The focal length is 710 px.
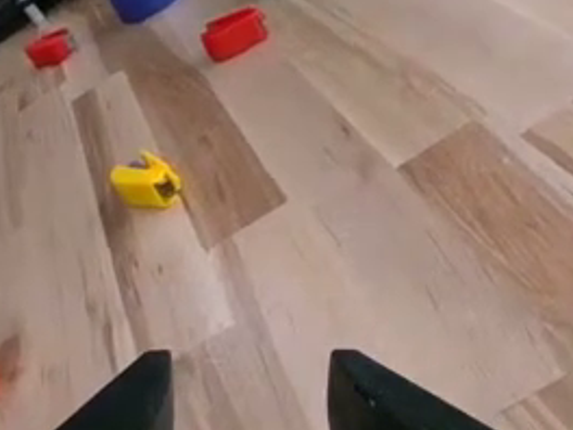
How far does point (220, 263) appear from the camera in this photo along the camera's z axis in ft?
1.003

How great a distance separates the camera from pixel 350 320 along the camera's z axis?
25.6cm

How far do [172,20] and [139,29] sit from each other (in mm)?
33

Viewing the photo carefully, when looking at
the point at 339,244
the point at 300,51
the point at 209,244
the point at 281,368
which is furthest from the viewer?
the point at 300,51

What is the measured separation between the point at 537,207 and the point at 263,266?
0.105 metres

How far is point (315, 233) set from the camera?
295 mm

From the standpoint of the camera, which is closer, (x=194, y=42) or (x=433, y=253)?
(x=433, y=253)

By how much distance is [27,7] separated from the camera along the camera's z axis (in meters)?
0.646

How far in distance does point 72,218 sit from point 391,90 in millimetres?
183

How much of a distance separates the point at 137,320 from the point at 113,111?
0.194 m

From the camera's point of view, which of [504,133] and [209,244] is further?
[209,244]

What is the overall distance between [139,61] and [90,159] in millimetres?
99

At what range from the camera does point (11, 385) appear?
306mm

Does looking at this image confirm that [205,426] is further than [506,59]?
No

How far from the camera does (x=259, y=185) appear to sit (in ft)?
1.094

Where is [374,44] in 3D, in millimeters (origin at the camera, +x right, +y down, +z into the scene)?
(44, -87, 376)

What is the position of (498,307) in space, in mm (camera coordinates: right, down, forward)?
(67, 30, 236)

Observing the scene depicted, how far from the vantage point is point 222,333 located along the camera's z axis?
276mm

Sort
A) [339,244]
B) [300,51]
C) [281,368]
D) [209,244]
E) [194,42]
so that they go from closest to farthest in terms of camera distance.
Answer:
[281,368] < [339,244] < [209,244] < [300,51] < [194,42]

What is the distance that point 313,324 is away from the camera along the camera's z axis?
261mm

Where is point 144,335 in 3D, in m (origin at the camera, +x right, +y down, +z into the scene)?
(-0.061, 0.052, 0.294)

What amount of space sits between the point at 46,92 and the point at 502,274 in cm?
39.6

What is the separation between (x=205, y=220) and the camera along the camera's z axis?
0.331 m
